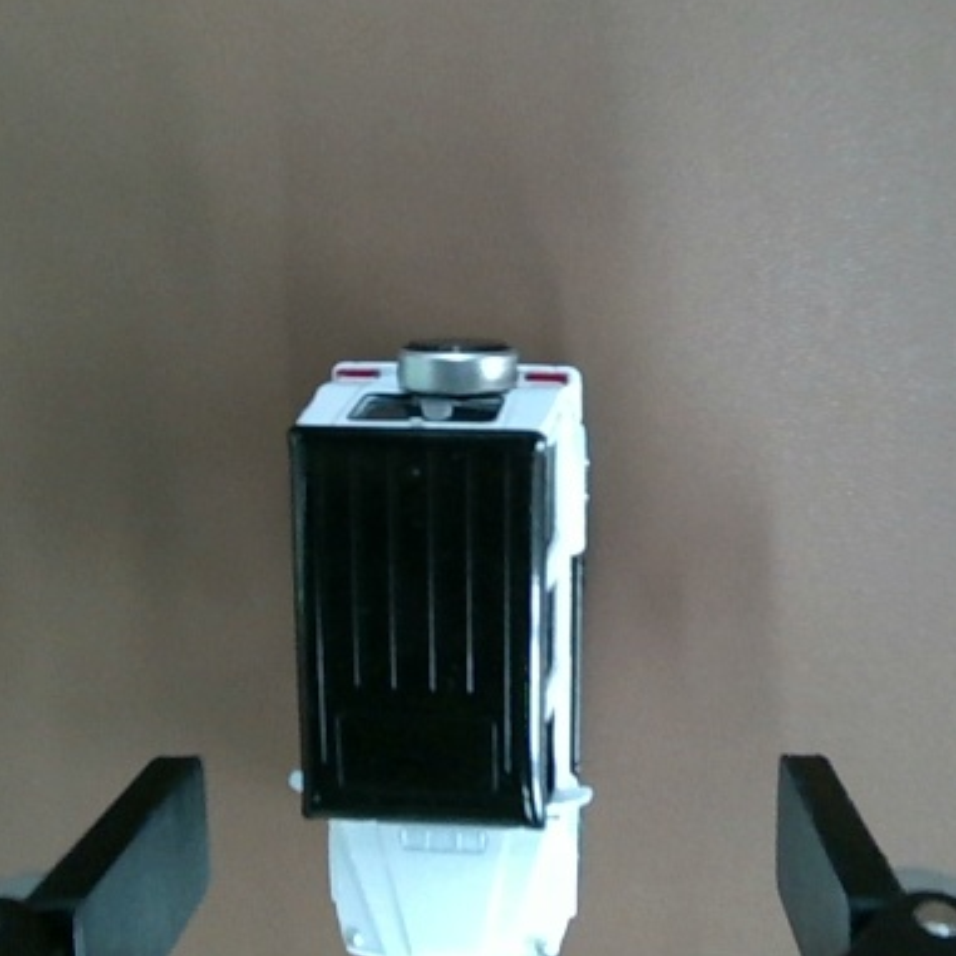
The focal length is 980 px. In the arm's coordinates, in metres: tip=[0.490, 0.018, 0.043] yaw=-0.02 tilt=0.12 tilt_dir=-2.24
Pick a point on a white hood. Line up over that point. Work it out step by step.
White hood: at (447, 899)
Going straight down, the gripper lands at: (493, 775)
Error right in the picture ≈ -0.009 m
Error up in the picture ≈ -0.026 m
Picture right, in the arm's axes = (cos(yaw), sin(yaw)) = (cos(-0.02), sin(-0.02)) = (1.000, -0.020)
Picture up, in the arm's axes = (-sin(yaw), cos(yaw)) = (0.020, 1.000)
Move = error right × picture right + error up × picture up = -0.009 × (1.000, -0.020) + (-0.026) × (0.020, 1.000) = (-0.010, -0.026) m
Goal = tip + move = (0.490, 0.018) + (-0.010, -0.026) = (0.480, -0.008) m
Length of the move = √((-0.010)² + (-0.026)²) = 0.028 m
Lined up already (within 0.02 m)? 0.028 ≥ 0.02, so no
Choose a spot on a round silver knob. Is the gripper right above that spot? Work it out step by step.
Round silver knob: at (457, 372)
Going straight down, the gripper lands at: (493, 775)
Error right in the picture ≈ -0.005 m
Error up in the picture ≈ 0.067 m
Picture right, in the arm's axes = (cos(yaw), sin(yaw)) = (cos(-0.02), sin(-0.02)) = (1.000, -0.020)
Picture up, in the arm's axes = (-sin(yaw), cos(yaw)) = (0.020, 1.000)
Move = error right × picture right + error up × picture up = -0.005 × (1.000, -0.020) + 0.067 × (0.020, 1.000) = (-0.004, 0.067) m
Goal = tip + move = (0.490, 0.018) + (-0.004, 0.067) = (0.486, 0.085) m
Length of the move = √((-0.004)² + 0.067²) = 0.067 m
Lined up (within 0.02 m)? 0.067 ≥ 0.02, so no
